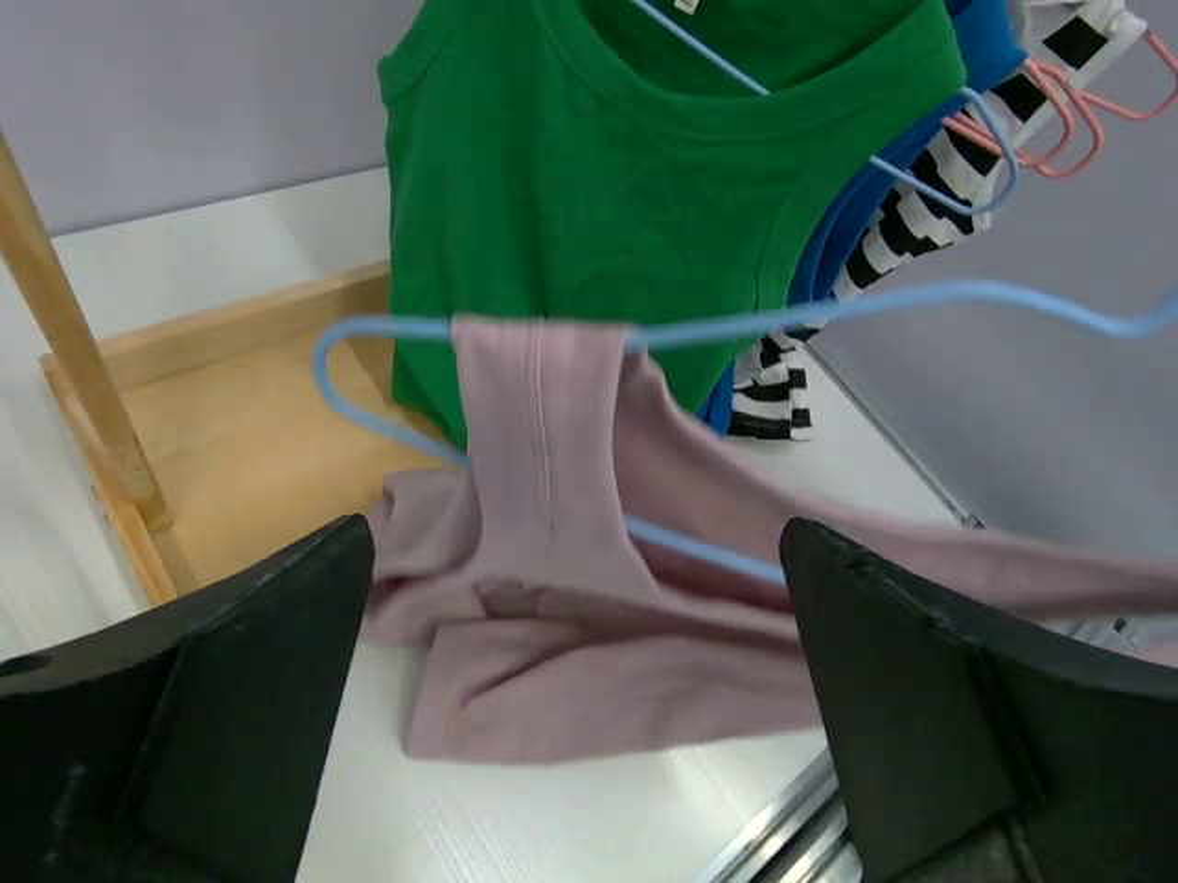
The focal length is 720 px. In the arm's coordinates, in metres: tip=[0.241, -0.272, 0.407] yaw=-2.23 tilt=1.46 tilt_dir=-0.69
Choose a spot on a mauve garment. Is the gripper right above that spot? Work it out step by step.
Mauve garment: at (582, 642)
Where the gripper would land: (415, 803)
Gap right in the image ≈ 0.094 m
Gap up in the image ≈ 0.096 m
Image right, in the arm's axes = (cos(yaw), sin(yaw)) = (cos(-2.23), sin(-2.23)) = (-0.612, -0.790)
Image up, in the arm's axes = (-sin(yaw), cos(yaw)) = (0.790, -0.612)
Move = gap right × image right + gap up × image up = 0.094 × (-0.612, -0.790) + 0.096 × (0.790, -0.612) = (0.018, -0.133) m
Goal = tip + move = (0.241, -0.272) + (0.018, -0.133) = (0.259, -0.405) m
Distance to move = √(0.018² + (-0.133)²) = 0.134 m
Lined up (within 0.02 m)? 0.134 ≥ 0.02, so no
